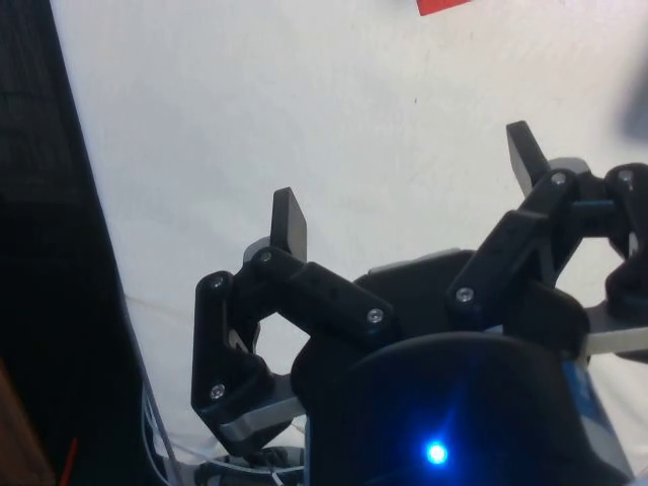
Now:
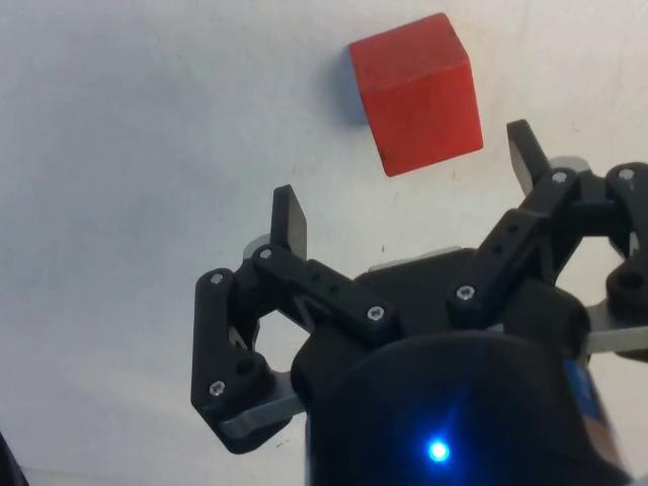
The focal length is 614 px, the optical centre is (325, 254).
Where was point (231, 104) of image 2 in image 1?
out of view
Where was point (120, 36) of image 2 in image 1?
out of view
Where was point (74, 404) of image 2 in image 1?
[173, 230]
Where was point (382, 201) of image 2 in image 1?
[417, 56]
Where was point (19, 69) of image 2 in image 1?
out of view
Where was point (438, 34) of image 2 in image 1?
out of view
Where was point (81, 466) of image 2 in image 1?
[171, 293]
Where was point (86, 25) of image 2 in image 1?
out of view
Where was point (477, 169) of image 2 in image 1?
[489, 31]
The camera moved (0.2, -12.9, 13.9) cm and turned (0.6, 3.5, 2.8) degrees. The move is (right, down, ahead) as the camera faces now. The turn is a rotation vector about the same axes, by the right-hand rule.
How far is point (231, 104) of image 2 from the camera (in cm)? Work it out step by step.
Same point in image 1: out of view, so can't triangulate
Estimated depth ≈ 32.5 cm
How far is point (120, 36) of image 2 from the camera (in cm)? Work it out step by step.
Same point in image 1: out of view, so can't triangulate
Estimated depth ≈ 29.6 cm
